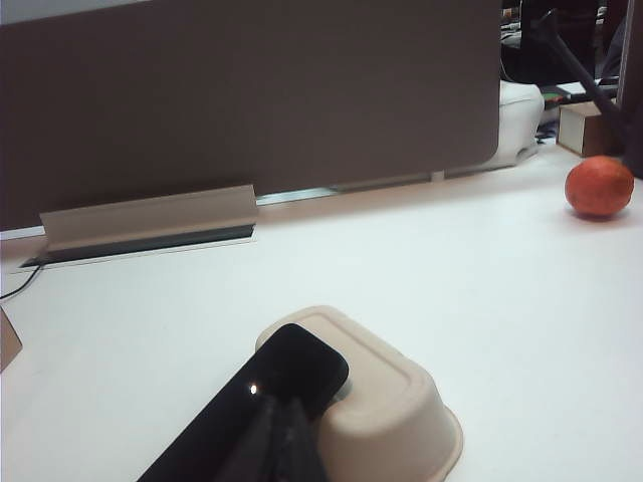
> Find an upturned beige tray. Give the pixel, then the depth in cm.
(387, 403), 30.6 cm
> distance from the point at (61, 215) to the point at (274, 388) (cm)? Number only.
65.6
